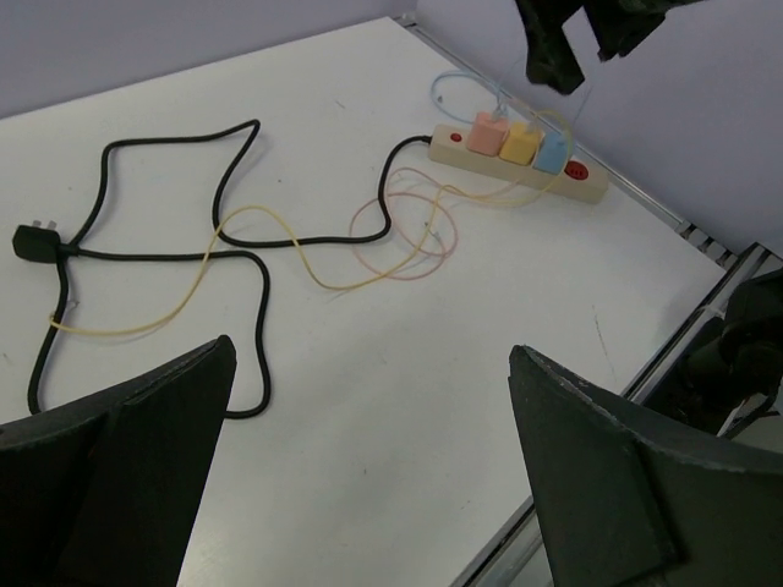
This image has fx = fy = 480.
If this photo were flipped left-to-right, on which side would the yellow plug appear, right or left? Left
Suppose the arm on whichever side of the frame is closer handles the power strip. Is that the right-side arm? Yes
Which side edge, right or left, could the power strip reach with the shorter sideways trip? Right
